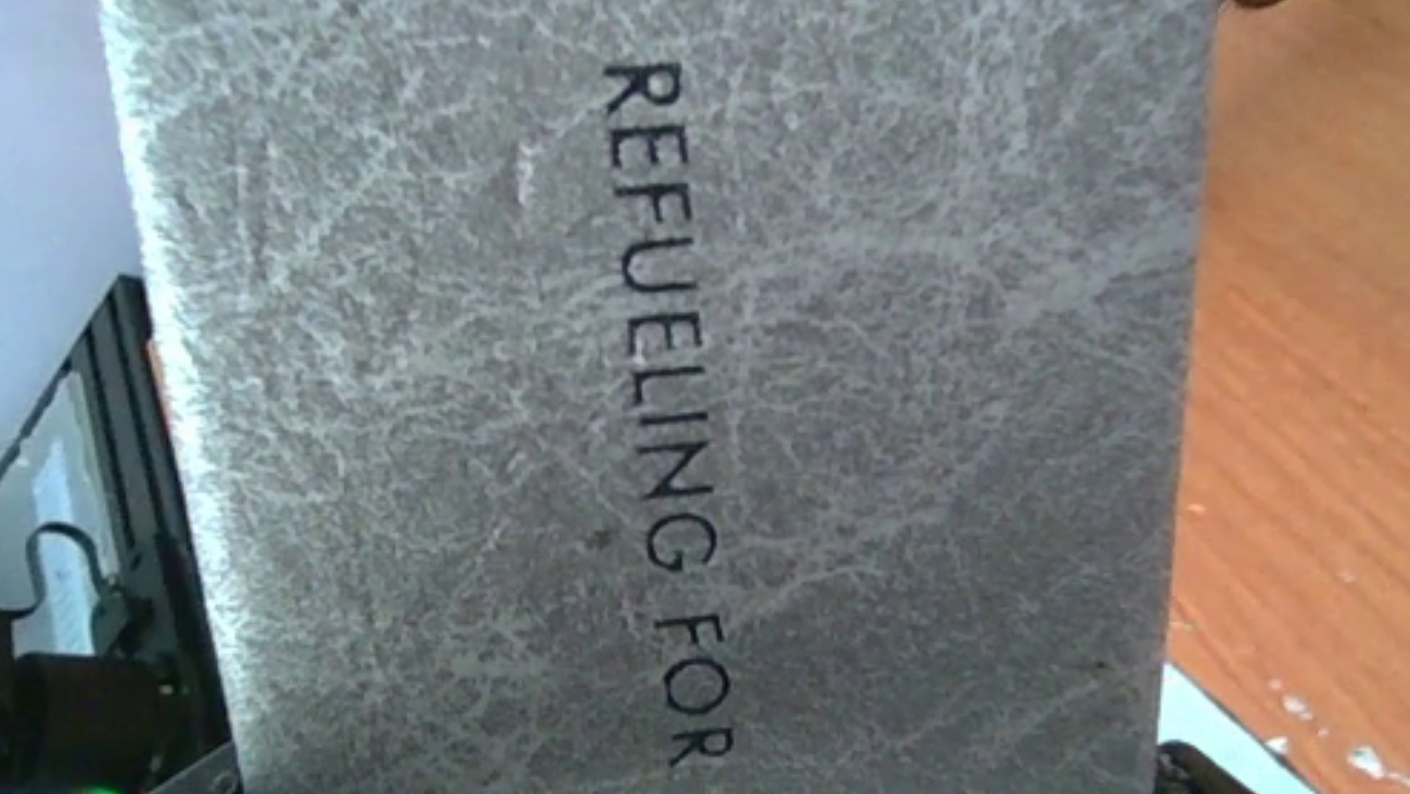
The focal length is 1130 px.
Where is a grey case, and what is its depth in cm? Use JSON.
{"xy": [666, 121], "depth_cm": 6.6}
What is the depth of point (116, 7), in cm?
6.3
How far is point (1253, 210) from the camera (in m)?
0.268
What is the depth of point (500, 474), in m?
0.072
